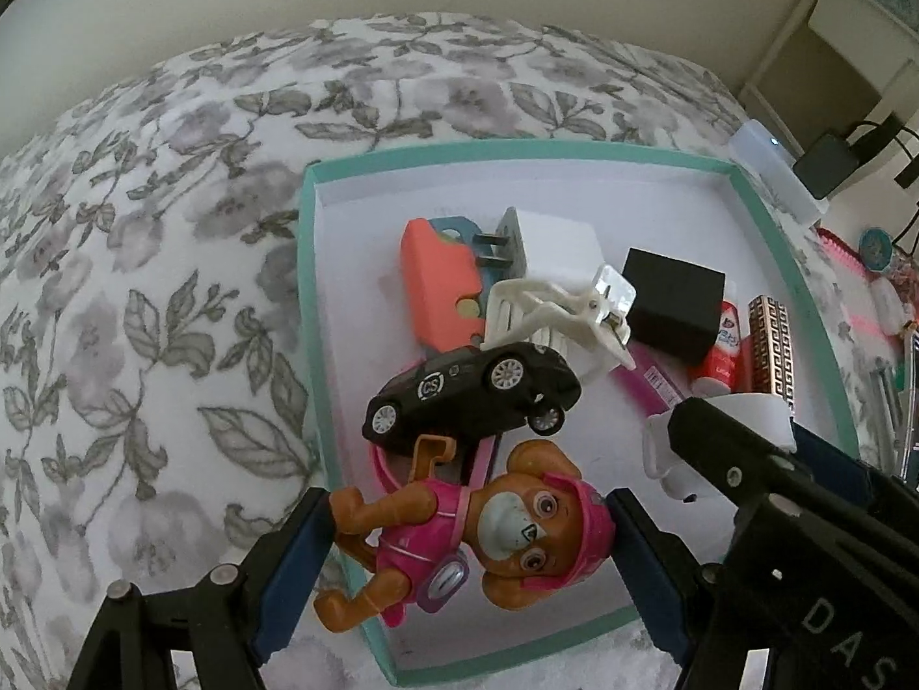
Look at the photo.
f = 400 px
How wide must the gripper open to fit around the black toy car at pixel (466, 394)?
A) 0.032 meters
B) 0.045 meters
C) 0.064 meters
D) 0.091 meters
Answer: A) 0.032 meters
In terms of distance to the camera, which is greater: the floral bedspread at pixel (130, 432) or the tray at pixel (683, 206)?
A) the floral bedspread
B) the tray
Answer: B) the tray
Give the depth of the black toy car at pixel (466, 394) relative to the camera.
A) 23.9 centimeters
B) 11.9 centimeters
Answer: B) 11.9 centimeters
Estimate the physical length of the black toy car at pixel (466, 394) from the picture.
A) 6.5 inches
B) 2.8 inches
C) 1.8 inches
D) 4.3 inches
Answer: B) 2.8 inches
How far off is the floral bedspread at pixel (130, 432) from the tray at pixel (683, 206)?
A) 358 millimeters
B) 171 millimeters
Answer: A) 358 millimeters
